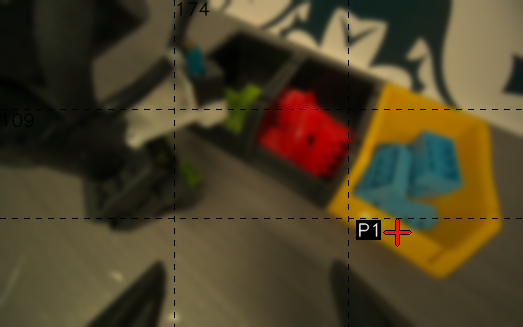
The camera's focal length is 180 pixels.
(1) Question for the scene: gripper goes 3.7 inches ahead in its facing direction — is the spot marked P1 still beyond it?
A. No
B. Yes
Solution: A
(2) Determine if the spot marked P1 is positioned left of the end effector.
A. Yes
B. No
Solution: B
